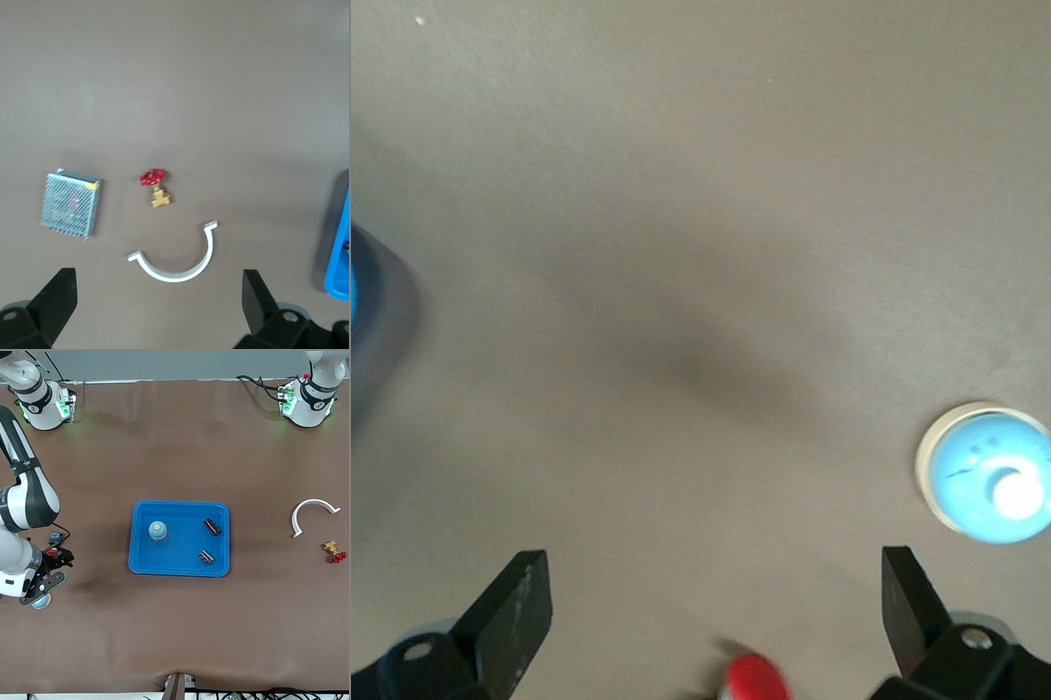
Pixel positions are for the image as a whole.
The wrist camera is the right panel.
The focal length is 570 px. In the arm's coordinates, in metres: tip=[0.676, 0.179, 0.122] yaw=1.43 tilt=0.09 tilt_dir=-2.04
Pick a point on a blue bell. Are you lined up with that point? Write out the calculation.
Blue bell: at (993, 473)
Where the gripper would land: (750, 450)
Error right in the picture ≈ 0.107 m
Error up in the picture ≈ 0.000 m
Picture right, in the arm's axes = (cos(yaw), sin(yaw)) = (cos(1.43), sin(1.43)) = (0.140, 0.990)
Picture up, in the arm's axes = (-sin(yaw), cos(yaw)) = (-0.990, 0.140)
Move = error right × picture right + error up × picture up = 0.107 × (0.140, 0.990) + 0.000 × (-0.990, 0.140) = (0.015, 0.106) m
Goal = tip + move = (0.676, 0.179) + (0.015, 0.106) = (0.691, 0.285) m
Length of the move = √(0.015² + 0.106²) = 0.107 m
Lined up (within 0.02 m)? 0.107 ≥ 0.02, so no
